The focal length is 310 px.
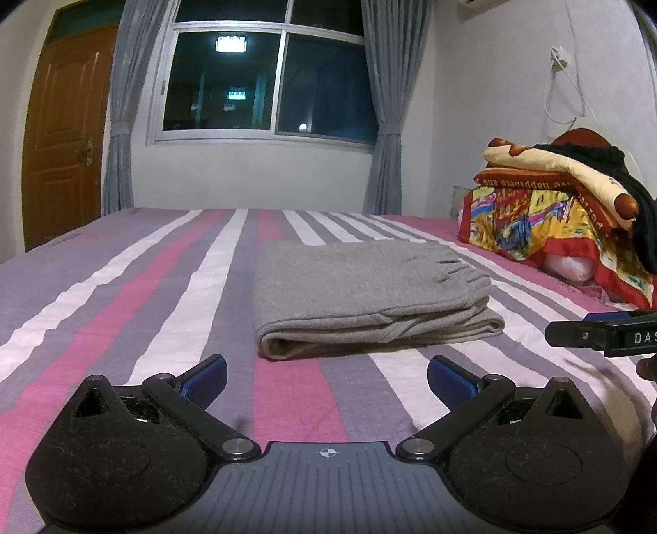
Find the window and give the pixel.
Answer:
(267,86)

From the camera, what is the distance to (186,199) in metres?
1.857

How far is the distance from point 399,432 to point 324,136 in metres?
2.131

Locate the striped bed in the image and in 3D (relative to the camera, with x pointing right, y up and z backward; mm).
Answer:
[122, 295], at (-250, -15, -307)

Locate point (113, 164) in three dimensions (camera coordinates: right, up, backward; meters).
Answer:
(-1.413, 0.772, -1.522)

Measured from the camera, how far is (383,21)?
1652 millimetres

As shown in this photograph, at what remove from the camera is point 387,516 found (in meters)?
0.041

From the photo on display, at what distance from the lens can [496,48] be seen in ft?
4.127

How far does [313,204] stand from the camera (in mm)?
2079

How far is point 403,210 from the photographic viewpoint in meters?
2.223

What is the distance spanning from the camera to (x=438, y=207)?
212.2cm

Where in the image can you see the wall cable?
(561,94)

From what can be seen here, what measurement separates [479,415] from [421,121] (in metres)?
2.438

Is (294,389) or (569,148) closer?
(294,389)

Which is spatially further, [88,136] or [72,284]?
[88,136]

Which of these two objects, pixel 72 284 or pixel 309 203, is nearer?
pixel 72 284

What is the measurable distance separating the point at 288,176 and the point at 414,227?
1200mm

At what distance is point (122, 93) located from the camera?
1363mm

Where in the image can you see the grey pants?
(365,291)

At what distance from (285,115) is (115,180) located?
4.078 ft

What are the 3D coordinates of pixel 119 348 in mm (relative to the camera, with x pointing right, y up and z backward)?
(-180, -56, -213)
